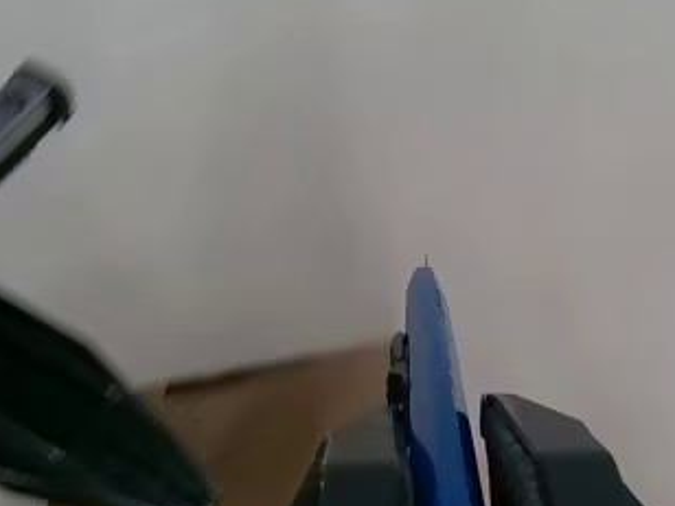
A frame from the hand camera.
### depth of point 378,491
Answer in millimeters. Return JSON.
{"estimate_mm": 70}

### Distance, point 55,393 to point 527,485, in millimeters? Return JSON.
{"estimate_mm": 124}

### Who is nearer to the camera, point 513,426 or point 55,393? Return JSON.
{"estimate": "point 513,426"}

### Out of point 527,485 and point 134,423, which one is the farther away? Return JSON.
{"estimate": "point 134,423"}

